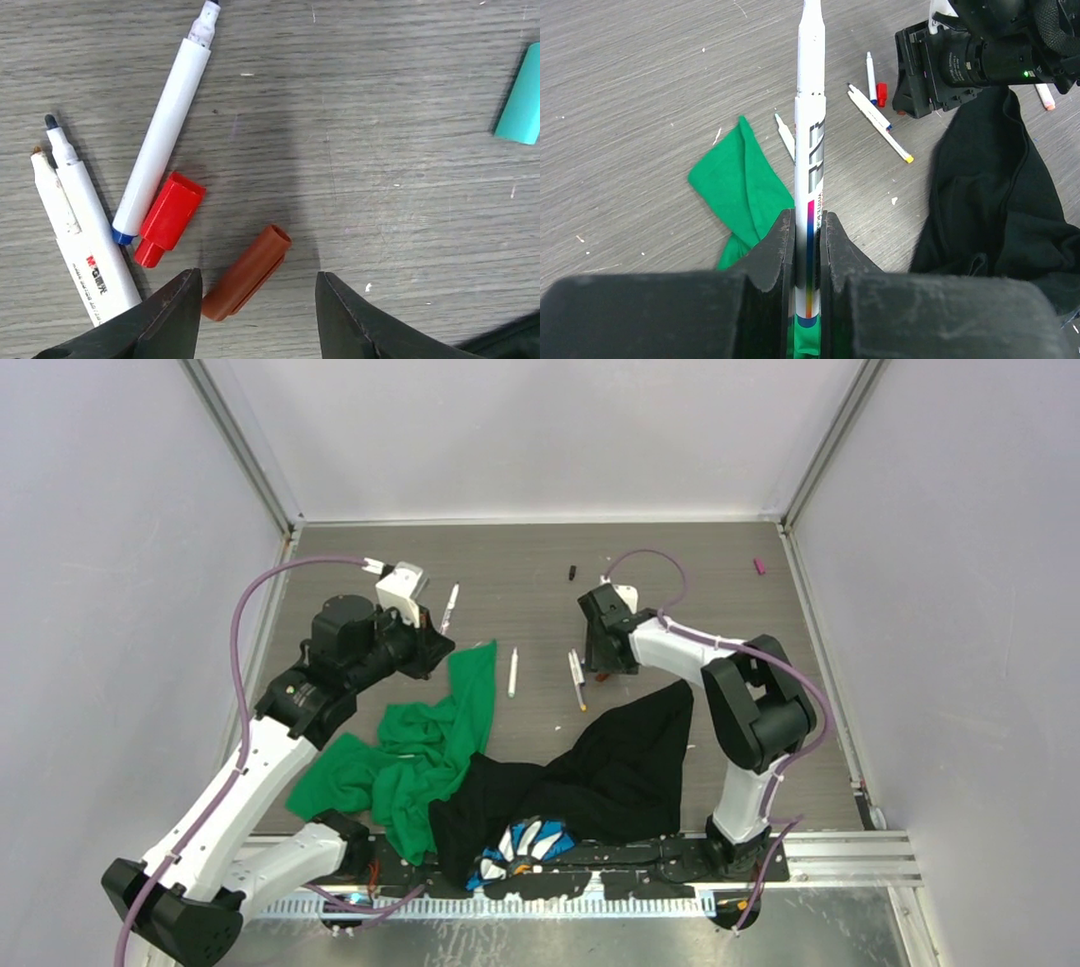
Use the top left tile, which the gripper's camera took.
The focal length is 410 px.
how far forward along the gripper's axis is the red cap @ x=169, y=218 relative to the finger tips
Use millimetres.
approx. 9 millimetres
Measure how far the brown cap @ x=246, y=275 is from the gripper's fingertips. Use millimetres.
approx. 5 millimetres
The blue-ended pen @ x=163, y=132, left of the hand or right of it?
left
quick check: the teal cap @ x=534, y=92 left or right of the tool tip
right
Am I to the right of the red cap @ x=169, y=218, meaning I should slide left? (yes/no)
yes
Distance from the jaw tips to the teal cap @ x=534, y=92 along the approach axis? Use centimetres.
approx. 3.3 centimetres
